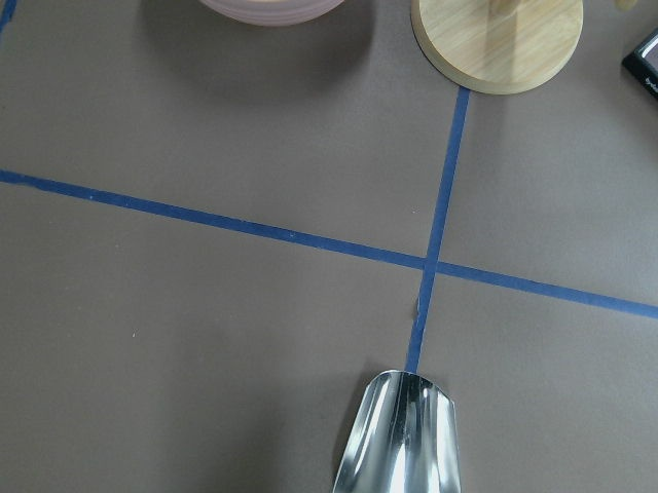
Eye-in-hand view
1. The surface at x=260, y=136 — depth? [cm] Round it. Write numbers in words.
forty-one centimetres
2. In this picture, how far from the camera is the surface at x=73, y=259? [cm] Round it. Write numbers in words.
thirty-nine centimetres
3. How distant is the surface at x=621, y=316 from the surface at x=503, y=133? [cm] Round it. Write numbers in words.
nineteen centimetres
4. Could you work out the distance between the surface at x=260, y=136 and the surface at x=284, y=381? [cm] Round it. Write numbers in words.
twenty-one centimetres
